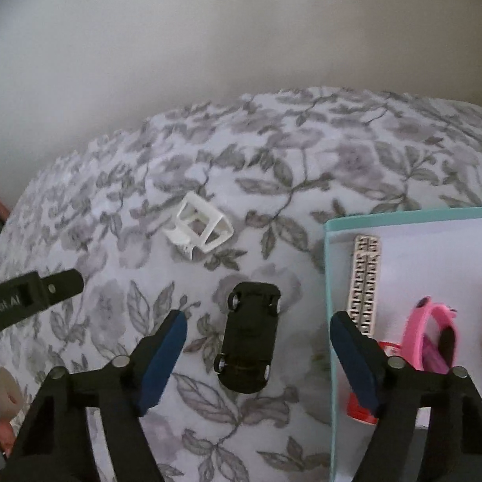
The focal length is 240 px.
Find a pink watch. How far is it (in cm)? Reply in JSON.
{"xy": [428, 333], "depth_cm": 13.4}
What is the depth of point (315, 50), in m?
0.298
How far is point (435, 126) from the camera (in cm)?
23.3
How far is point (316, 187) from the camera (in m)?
0.217
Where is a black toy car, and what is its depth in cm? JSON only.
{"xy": [250, 337], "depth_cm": 14.4}
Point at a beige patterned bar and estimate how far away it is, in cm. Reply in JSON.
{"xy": [364, 282], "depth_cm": 15.0}
